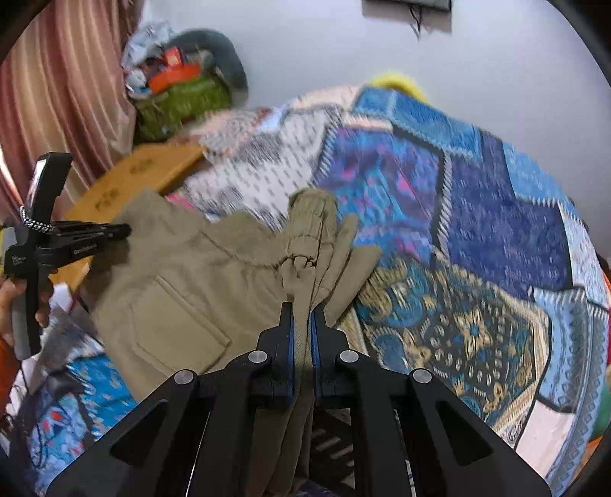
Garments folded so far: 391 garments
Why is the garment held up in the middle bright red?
It isn't red; it's olive-khaki.
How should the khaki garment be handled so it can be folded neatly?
Lay it flat and smooth out the wrinkles before folding it.
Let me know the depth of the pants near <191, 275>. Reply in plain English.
The camera is 18.4 cm from the pants near <191, 275>.
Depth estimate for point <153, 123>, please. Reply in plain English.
It's 104.8 cm away.
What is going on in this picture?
A black gripper is holding up a khaki garment over a bed with a blue patchwork cover, while a hand at the left holds another black gripper device.
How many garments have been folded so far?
391 garments
